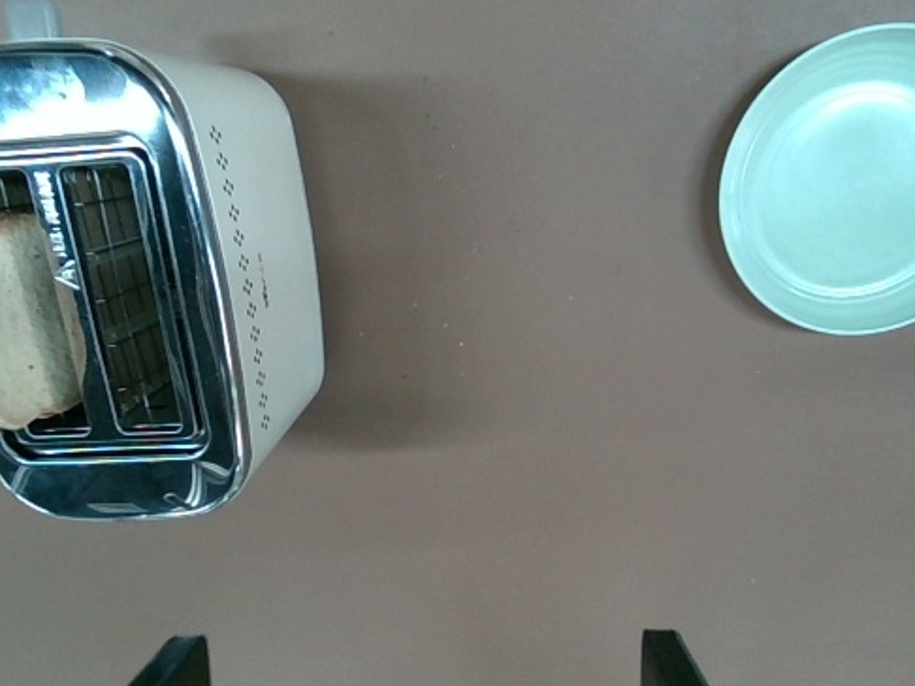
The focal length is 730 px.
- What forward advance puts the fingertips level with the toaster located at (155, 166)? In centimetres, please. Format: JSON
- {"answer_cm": 18.9}
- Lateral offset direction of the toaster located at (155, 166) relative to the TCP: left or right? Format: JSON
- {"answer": "left"}
